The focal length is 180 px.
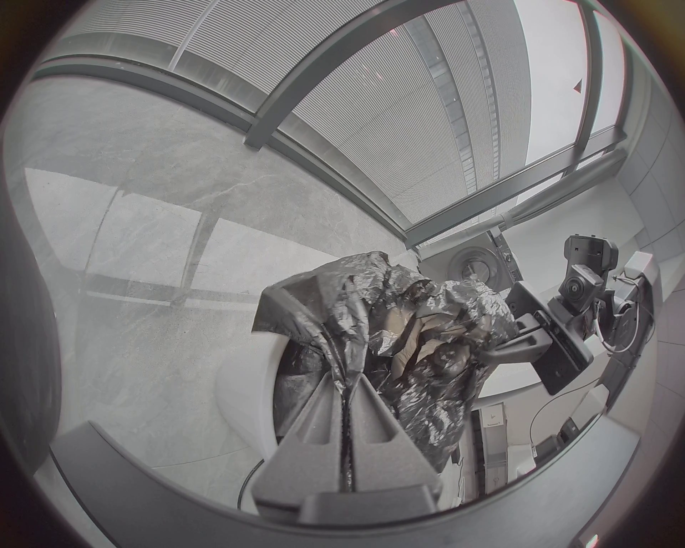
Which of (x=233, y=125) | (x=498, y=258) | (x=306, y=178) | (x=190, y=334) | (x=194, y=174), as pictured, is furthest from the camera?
(x=498, y=258)

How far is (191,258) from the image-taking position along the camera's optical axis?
11.18 inches

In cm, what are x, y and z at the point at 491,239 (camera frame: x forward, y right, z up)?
(122.5, 119.1, 28.2)

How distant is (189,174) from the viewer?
0.315m

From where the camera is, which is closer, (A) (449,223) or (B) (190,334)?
(B) (190,334)

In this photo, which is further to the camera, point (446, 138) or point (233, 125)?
point (446, 138)

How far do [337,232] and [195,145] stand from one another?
0.549m

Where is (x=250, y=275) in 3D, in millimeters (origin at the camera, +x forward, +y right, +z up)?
(372, -198, -2)

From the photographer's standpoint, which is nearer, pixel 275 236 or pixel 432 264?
pixel 275 236

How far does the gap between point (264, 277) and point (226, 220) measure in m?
0.156

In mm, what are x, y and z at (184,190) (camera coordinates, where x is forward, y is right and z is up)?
(299, -339, 180)

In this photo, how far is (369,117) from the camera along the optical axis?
0.611 metres

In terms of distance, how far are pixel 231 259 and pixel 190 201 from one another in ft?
0.522

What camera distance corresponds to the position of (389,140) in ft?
2.378

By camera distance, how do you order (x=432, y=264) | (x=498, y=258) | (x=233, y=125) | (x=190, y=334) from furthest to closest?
(x=432, y=264), (x=498, y=258), (x=233, y=125), (x=190, y=334)

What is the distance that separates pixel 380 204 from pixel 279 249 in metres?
0.874

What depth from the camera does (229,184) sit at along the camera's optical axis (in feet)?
1.304

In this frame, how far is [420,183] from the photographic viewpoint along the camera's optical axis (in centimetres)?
102.5

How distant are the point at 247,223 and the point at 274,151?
0.392 metres

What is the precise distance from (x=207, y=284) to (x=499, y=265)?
1.714 meters

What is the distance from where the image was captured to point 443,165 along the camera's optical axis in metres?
0.907

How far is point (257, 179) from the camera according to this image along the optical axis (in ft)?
1.571

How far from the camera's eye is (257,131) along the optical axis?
460 mm
